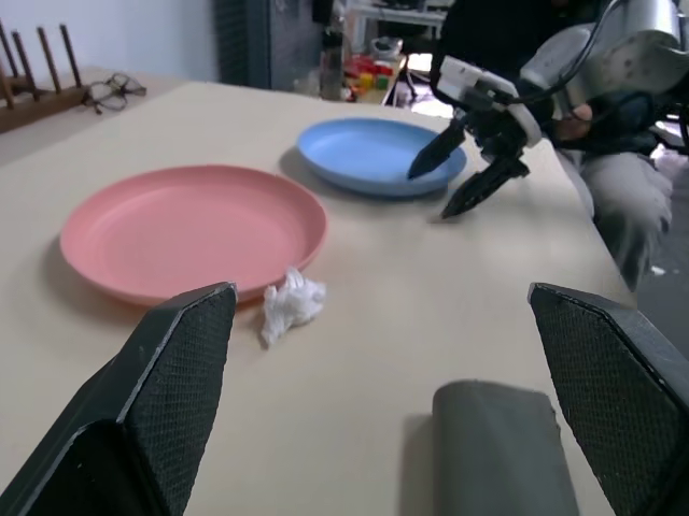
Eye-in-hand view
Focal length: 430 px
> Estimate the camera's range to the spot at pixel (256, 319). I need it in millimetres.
Maybe 275 mm.
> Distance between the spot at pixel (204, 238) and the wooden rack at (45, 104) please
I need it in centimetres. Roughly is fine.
It comes to 39 cm.
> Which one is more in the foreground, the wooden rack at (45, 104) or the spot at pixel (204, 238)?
The spot at pixel (204, 238) is nearer the lens.
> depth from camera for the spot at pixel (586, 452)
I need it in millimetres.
That's 78 mm.
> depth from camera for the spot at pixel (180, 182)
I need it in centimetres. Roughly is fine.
That's 38 cm.
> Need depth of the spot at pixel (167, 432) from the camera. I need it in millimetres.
That's 66 mm.
